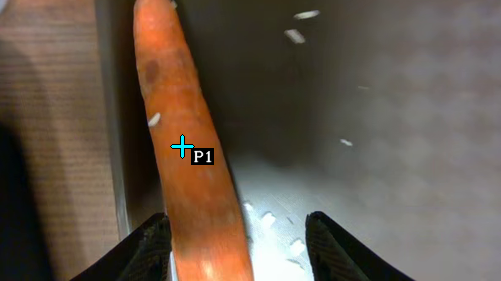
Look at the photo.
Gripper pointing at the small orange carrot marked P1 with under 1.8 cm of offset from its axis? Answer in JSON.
{"result": false}
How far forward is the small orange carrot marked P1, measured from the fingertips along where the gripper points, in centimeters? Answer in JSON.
{"result_cm": 0.7}
